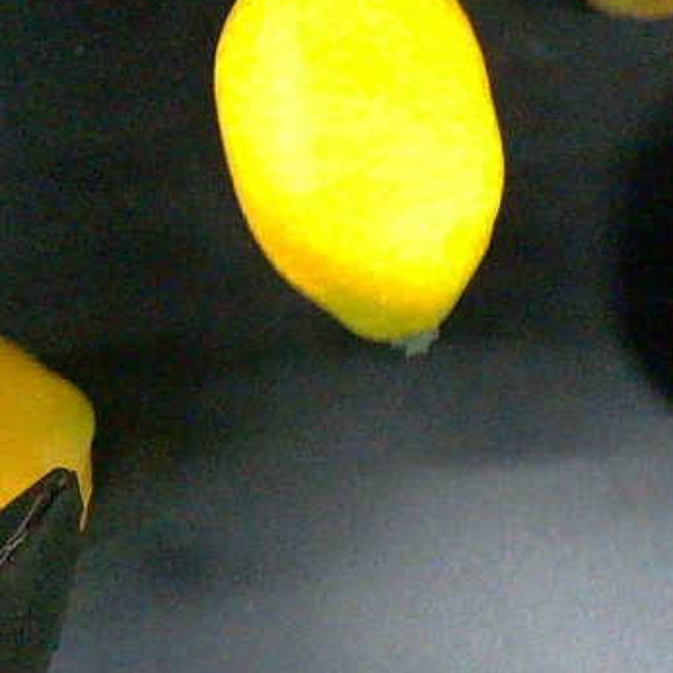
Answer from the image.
The lemon at <360, 135> — how much sideways and how much up or down to line up?
Move 0.2 cm to the left and 3.2 cm up.

From the fingertips, how far forward (along the gripper axis) is the lemon at <360, 135>?
I'd say 5.5 cm.

